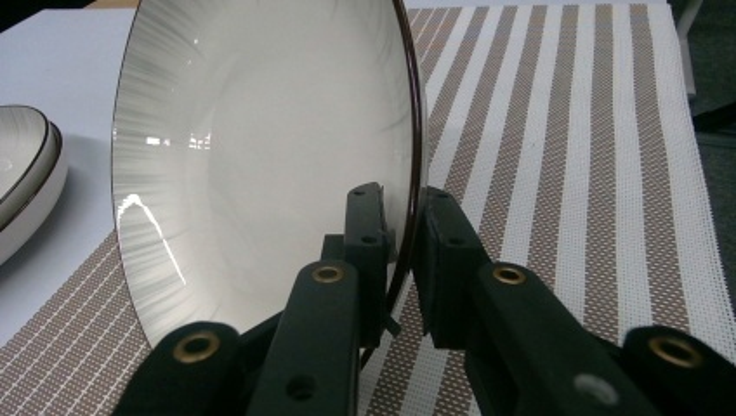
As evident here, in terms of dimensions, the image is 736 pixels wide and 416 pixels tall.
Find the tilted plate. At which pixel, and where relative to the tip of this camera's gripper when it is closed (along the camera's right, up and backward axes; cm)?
(261, 156), offset (-5.5, 2.9, -5.1)

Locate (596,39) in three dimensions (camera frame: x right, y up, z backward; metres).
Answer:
(0.157, 0.116, -0.257)

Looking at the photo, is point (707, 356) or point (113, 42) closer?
point (707, 356)

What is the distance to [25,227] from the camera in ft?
0.683

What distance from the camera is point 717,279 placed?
0.469 feet

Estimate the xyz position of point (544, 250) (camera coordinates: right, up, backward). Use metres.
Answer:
(0.077, -0.019, -0.163)

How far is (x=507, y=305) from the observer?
0.200 ft

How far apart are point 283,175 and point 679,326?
158mm

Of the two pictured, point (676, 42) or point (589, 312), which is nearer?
point (589, 312)

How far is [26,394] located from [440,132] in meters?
0.238

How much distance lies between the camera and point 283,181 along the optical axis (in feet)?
0.509

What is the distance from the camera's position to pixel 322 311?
6.1 cm

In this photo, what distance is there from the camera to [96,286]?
0.198 meters

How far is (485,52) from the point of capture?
10.61 inches

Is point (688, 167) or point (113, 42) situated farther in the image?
point (113, 42)

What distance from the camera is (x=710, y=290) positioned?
0.141m

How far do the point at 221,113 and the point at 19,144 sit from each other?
204 millimetres

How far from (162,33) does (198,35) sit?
17mm
